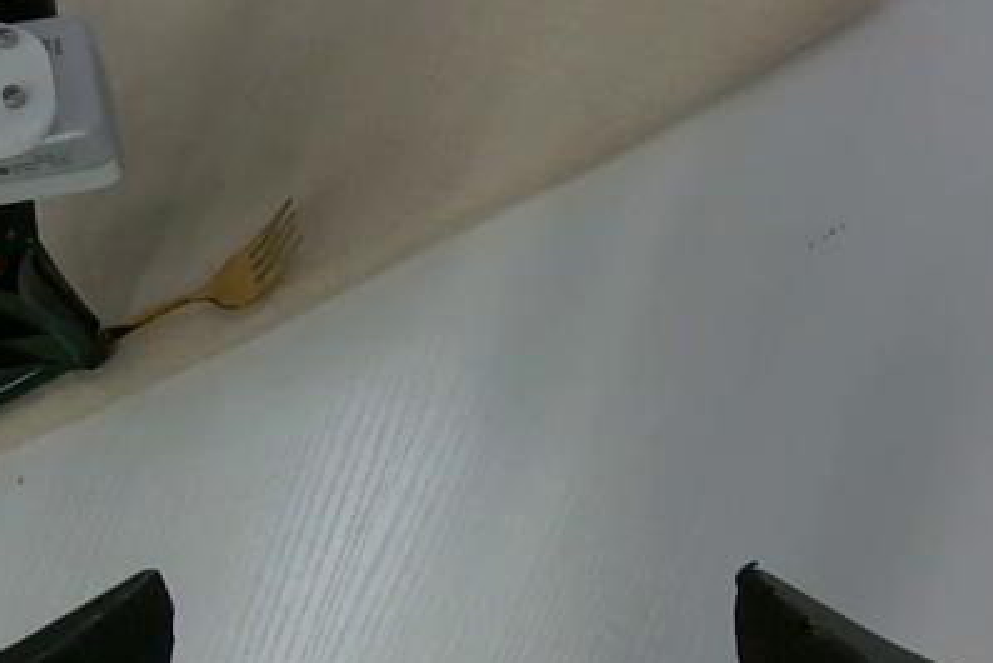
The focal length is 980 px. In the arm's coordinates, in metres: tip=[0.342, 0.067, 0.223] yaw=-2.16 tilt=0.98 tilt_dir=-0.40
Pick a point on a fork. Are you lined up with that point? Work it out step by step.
Fork: at (256, 266)
Spot straight below the gripper: (609, 543)
Error right in the picture ~ -0.139 m
Error up in the picture ~ 0.111 m
Picture right, in the arm's axes = (cos(yaw), sin(yaw)) = (cos(-2.16), sin(-2.16)) = (-0.556, -0.831)
Picture up, in the arm's axes = (-sin(yaw), cos(yaw)) = (0.831, -0.556)
Move = error right * picture right + error up * picture up = -0.139 * (-0.556, -0.831) + 0.111 * (0.831, -0.556) = (0.170, 0.054) m
New position = tip + move = (0.342, 0.067) + (0.170, 0.054) = (0.512, 0.121) m
Distance to move = sqrt(0.170**2 + 0.054**2) = 0.178 m
Lined up (within 0.02 m)? 0.178 >= 0.02, so no
